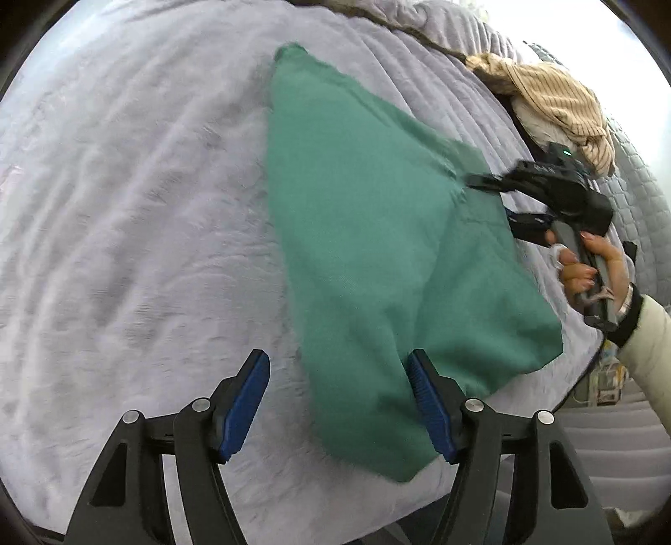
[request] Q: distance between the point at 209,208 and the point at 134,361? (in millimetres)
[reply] 126 mm
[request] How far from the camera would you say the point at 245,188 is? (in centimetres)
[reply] 19 cm
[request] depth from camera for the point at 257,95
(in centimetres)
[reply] 20 cm
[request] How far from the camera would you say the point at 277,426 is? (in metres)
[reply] 0.16 m
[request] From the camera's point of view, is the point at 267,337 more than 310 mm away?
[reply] no
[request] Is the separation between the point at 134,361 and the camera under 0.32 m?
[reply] yes
